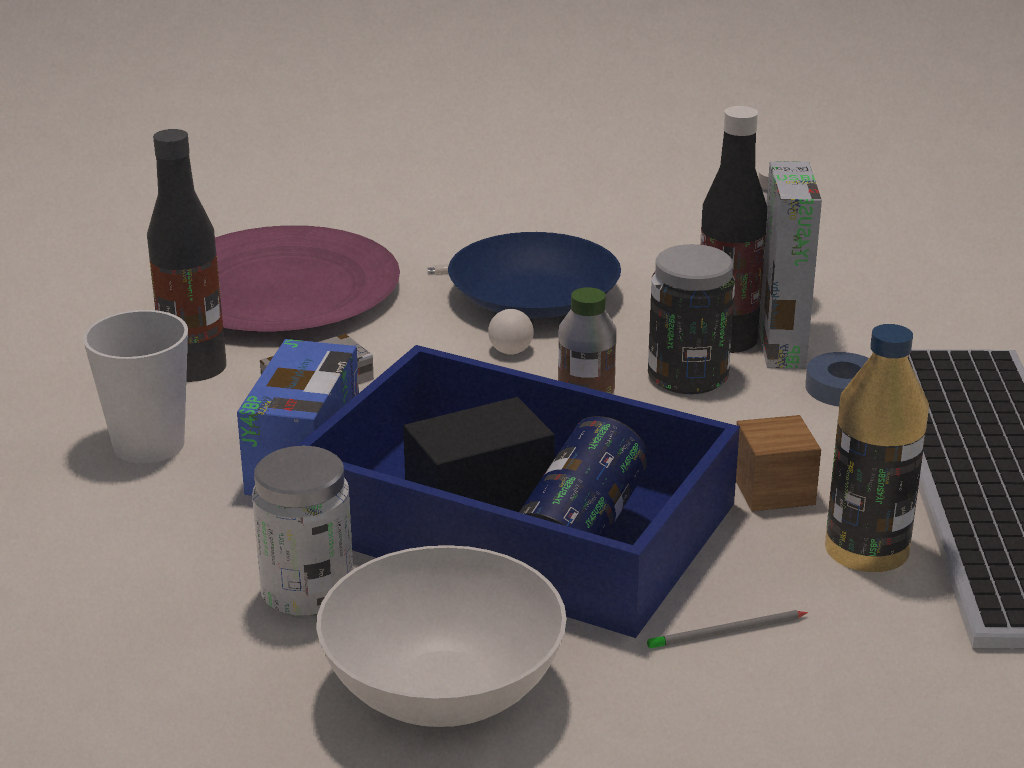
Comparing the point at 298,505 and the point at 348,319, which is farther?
the point at 348,319

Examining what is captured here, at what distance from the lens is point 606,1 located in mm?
2621

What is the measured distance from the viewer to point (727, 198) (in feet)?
5.313

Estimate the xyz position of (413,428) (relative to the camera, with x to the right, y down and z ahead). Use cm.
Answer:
(-7.8, 3.5, 140.9)

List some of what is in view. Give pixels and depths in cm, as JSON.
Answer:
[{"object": "cup", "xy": [141, 382], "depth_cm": 147.1}, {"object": "pen", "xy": [724, 628], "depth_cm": 131.1}]

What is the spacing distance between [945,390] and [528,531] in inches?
18.95

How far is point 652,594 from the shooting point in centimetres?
132.3

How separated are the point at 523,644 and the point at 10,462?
517 mm

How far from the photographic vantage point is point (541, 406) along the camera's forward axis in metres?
1.502

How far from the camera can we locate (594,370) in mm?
1566

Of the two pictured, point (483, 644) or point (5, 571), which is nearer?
point (483, 644)

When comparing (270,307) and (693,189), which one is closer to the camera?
(270,307)

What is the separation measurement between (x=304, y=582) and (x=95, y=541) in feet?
0.692

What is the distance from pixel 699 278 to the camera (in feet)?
5.119

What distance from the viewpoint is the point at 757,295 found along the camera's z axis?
1673mm

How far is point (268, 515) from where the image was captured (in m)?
1.290

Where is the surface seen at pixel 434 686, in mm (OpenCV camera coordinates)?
(-55, 214, 1258)

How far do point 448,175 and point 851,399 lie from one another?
0.838 metres
